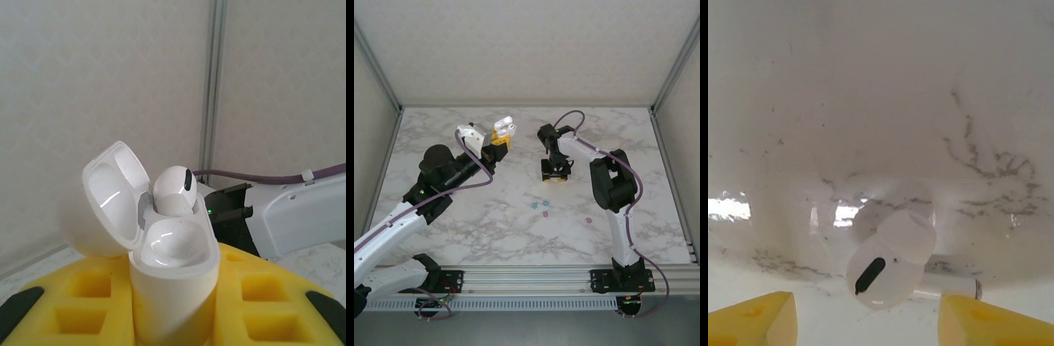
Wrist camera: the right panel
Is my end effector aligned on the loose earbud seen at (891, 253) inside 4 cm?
yes
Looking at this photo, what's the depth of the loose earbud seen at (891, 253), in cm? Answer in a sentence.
Looking through the camera, the loose earbud seen at (891, 253) is about 8.8 cm away.
